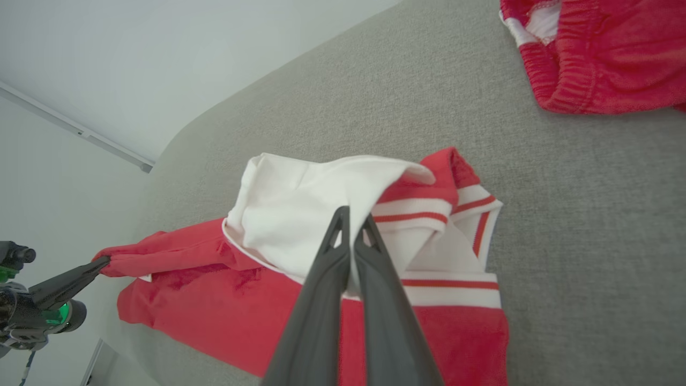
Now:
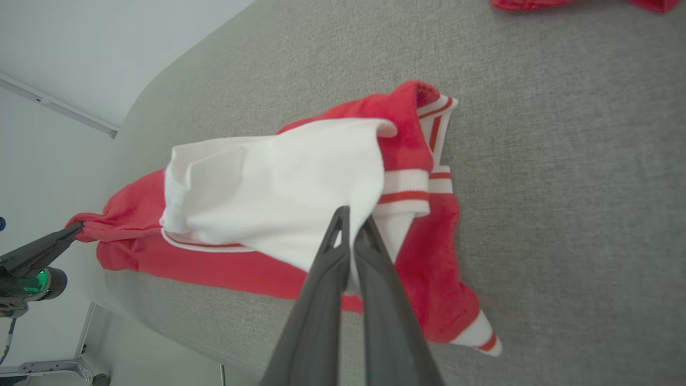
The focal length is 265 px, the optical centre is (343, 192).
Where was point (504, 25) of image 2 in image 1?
[551, 125]
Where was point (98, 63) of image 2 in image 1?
[138, 107]
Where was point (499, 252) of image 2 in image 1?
[559, 385]
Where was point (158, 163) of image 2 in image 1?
[187, 217]
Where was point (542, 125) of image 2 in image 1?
[602, 242]
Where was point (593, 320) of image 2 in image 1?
out of view
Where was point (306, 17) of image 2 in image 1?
[340, 90]
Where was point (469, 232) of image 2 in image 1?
[524, 357]
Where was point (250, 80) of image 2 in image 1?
[282, 145]
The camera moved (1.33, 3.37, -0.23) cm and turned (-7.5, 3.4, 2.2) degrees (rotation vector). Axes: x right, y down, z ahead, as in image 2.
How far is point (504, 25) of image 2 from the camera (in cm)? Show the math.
Match in image 1: (551, 125)
Lens distortion: small
Corrected for the turn = (551, 125) rotated by (7.5, -3.4, -2.2) degrees = (532, 83)
Disparity in y = 83 - 25 = 58 px
Pixels from centre = 83 - 192 = -109 px
Depth = (focal length * move down - pixels from centre * move ahead) / disparity = (265 * 3.37 - (-109) * (-0.23)) / 58 = (893.05 - 25.07) / 58 = 867.98 / 58 = 15.0 cm
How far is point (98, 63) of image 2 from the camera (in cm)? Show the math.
Match in image 1: (138, 107)
Lens distortion: too large to triangulate
Estimated depth ~ 76.5 cm
